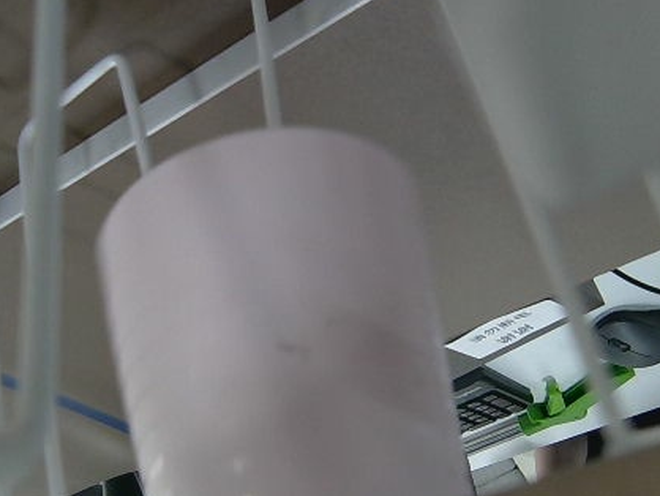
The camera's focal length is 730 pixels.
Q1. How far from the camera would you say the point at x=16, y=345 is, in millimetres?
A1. ~342mm

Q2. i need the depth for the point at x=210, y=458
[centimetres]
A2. ~11.2cm

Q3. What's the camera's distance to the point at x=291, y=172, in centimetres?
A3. ~12.5cm

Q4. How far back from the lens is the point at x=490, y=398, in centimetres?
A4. ~79.3cm

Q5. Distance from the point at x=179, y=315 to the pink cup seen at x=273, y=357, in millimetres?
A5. ~18mm

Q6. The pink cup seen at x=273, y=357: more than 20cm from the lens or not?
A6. No

